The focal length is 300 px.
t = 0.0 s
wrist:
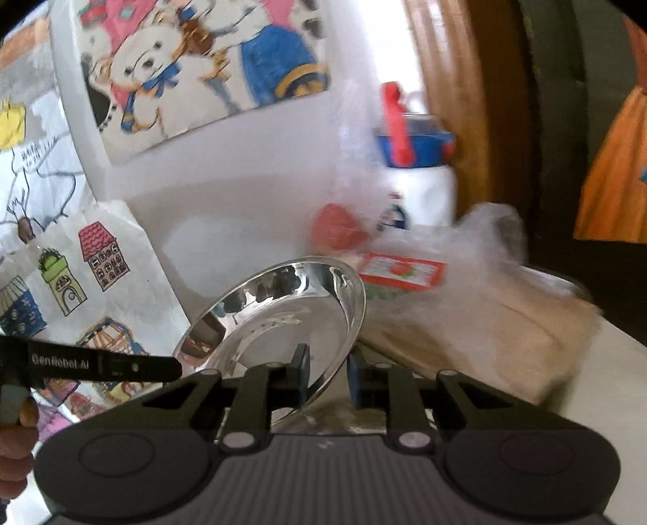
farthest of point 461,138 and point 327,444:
Point 461,138
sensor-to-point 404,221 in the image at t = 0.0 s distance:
29.7 centimeters
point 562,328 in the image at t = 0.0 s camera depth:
17.9 centimeters
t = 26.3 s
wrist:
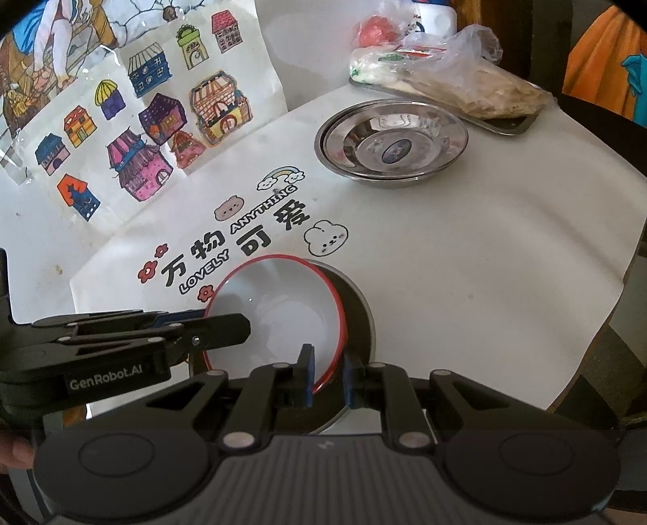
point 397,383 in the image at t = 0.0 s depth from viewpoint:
8.5 centimeters
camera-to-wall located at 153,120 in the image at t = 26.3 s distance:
30.8 centimeters
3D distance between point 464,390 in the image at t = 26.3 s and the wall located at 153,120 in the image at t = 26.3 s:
43.2 centimeters
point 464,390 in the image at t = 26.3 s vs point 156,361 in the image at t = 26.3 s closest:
Point 464,390 in the image at t = 26.3 s
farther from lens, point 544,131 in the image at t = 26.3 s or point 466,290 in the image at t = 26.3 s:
Point 544,131 in the image at t = 26.3 s
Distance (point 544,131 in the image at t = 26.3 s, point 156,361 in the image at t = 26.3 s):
46.7 centimeters
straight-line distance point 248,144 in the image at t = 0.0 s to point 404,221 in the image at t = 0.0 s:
17.7 centimeters
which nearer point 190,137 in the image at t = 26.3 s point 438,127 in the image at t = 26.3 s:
Point 438,127 in the image at t = 26.3 s
